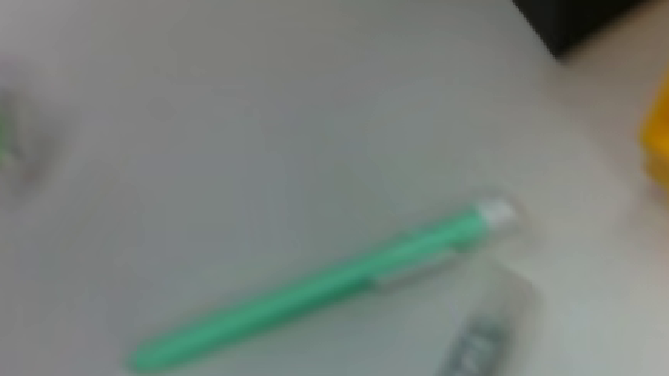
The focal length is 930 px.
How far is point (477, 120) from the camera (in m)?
0.30
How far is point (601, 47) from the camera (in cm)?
30.1
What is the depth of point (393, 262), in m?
0.29
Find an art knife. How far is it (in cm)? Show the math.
Location: (326, 284)
Edge pixels: (133, 370), (514, 210)
Size in the image = √((514 - 133)² + (370 - 210)²) = 413 px
Real size ≈ 13.0 cm
Distance from the camera = focal length × real size / size in the image = 930 × 13.0 / 413 = 29.3 cm
